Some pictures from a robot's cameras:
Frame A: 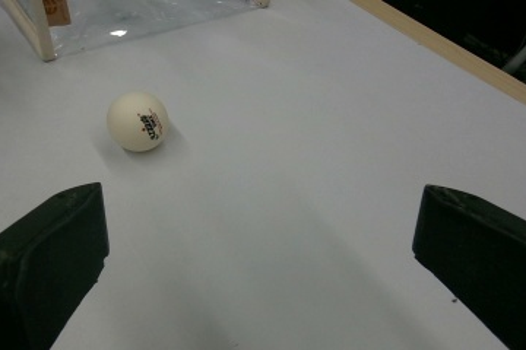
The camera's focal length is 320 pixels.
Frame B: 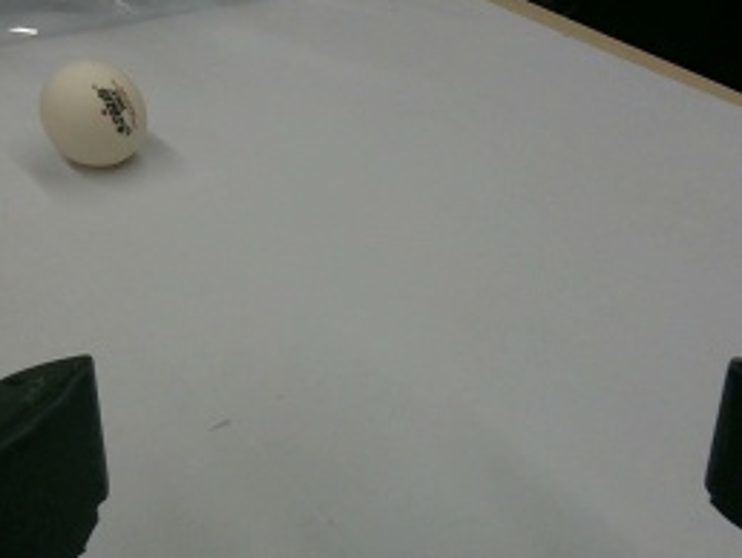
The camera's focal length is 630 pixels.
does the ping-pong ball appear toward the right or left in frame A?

left

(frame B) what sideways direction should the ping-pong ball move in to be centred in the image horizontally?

right

